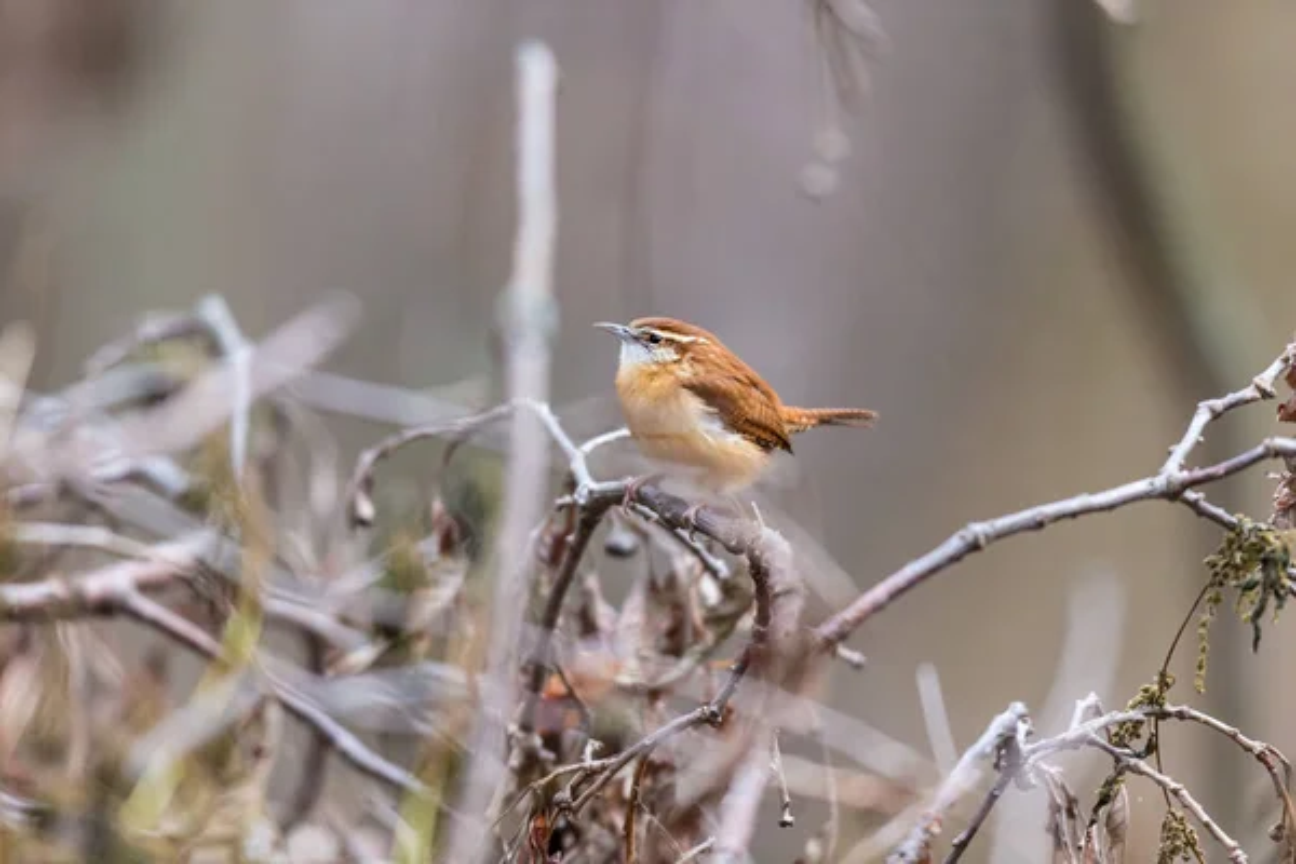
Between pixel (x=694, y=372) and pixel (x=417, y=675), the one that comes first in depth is pixel (x=694, y=372).
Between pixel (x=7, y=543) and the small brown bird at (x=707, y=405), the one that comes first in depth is the small brown bird at (x=707, y=405).
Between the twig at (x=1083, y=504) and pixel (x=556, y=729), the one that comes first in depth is the twig at (x=1083, y=504).
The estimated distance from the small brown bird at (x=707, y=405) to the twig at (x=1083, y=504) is 16 centimeters.
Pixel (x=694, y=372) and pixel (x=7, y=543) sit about 53 centimeters from each other.
